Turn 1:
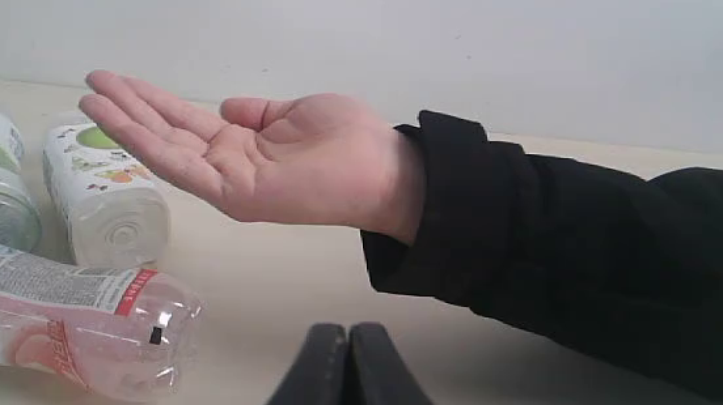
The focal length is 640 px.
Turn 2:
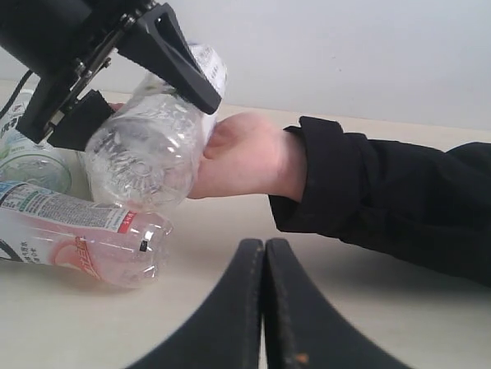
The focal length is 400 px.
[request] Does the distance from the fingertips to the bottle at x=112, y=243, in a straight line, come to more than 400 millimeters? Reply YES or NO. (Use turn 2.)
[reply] NO
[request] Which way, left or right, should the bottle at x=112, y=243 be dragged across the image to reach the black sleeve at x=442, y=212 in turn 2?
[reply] right
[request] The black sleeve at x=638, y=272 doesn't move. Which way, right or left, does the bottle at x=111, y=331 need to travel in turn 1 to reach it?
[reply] right
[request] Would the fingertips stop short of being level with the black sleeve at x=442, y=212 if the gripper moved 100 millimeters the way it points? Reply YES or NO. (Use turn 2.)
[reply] YES
